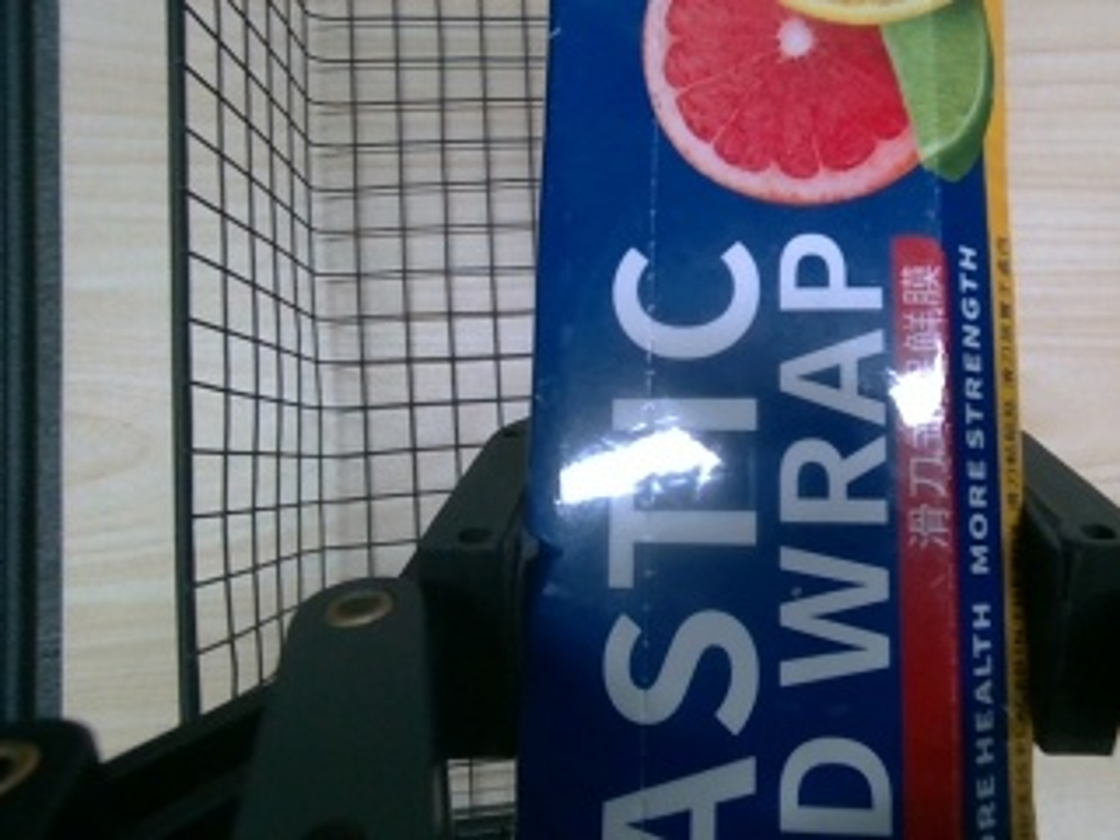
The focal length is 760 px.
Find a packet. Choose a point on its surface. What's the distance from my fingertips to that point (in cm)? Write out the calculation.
Where the fingertips would meet: pixel (748, 463), depth ≈ 11.2 cm
Packet: pixel (775, 666), depth ≈ 7.4 cm
Ahead = object depth - fingertip depth = 7.4 - 11.2 = -3.8 cm
Right of the fingertips ≈ -0.1 cm
Down from the fingertips ≈ 1.8 cm
Straight-line distance = √(ahead² + right² + down²) = √((-3.8)² + (-0.1)² + 1.8²) = 4.2 cm
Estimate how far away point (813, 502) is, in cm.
7.6
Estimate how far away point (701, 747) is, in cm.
7.3
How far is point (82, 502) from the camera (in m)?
0.21
